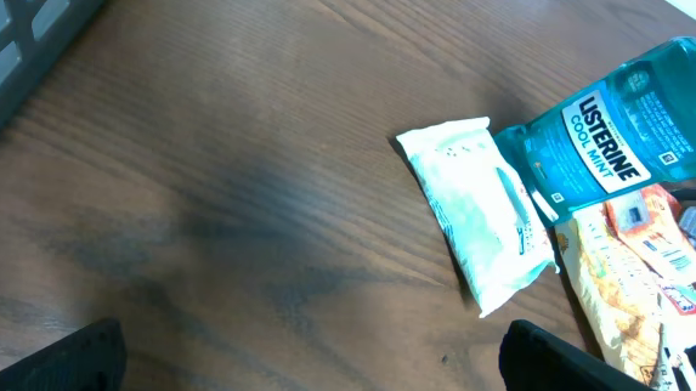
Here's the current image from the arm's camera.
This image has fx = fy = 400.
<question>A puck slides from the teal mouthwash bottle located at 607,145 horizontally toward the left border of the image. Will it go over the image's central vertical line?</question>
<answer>yes</answer>
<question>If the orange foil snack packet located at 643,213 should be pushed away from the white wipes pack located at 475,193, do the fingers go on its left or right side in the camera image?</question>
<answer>left</answer>
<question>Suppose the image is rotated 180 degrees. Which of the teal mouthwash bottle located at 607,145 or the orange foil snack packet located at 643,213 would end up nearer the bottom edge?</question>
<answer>the teal mouthwash bottle</answer>
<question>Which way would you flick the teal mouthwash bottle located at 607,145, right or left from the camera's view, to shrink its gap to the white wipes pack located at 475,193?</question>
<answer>left</answer>
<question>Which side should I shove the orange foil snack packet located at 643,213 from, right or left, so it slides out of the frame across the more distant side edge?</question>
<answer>right</answer>
